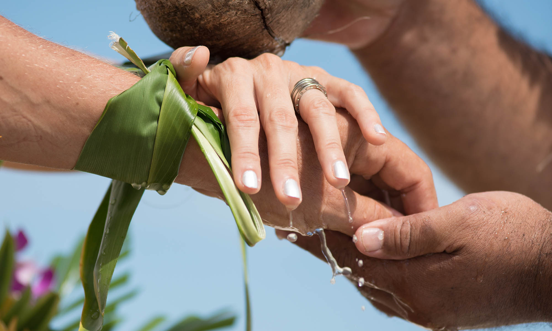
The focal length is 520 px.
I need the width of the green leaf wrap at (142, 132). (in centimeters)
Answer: 6.6 centimeters.
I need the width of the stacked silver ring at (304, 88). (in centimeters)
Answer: 2.1 centimeters.
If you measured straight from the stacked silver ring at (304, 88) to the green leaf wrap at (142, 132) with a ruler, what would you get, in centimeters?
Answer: 10.7 centimeters.
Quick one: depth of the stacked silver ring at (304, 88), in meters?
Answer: 0.334 meters.
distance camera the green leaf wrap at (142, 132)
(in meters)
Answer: 0.292 meters.
